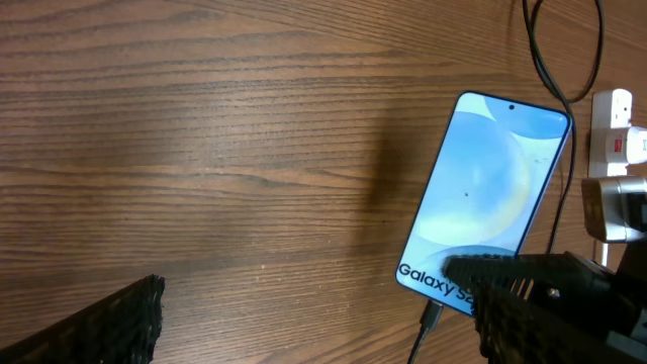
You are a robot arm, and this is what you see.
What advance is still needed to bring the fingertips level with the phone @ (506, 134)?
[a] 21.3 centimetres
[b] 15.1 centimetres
b
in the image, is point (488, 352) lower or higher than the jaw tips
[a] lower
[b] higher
a
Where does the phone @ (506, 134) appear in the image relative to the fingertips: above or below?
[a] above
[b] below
a
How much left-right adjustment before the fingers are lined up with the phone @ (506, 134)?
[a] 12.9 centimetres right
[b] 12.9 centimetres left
a
